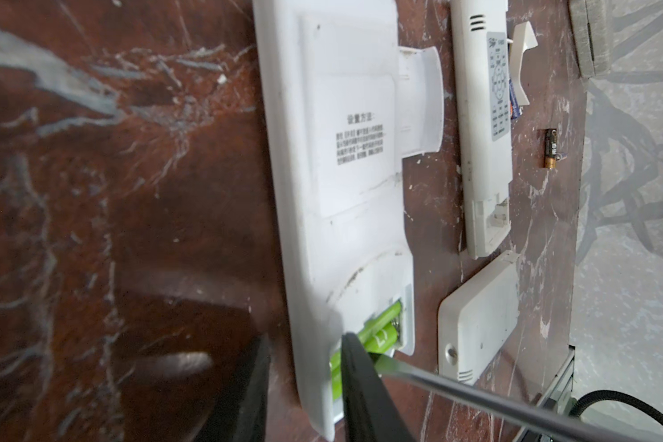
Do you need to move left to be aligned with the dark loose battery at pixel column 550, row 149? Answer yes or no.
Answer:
no
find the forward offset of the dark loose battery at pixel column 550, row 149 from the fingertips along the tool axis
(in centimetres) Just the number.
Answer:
25.8
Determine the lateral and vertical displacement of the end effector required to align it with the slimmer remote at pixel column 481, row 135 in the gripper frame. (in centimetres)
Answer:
10.8 right and 2.9 up
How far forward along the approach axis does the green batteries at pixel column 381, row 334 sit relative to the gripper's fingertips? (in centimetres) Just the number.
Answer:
1.7
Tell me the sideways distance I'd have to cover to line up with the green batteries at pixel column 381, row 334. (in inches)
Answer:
1.2 right
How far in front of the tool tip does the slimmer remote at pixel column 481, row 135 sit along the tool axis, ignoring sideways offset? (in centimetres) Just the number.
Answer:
11.0
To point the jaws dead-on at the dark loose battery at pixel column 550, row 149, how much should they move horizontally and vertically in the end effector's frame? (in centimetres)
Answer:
28.6 right and 3.6 down
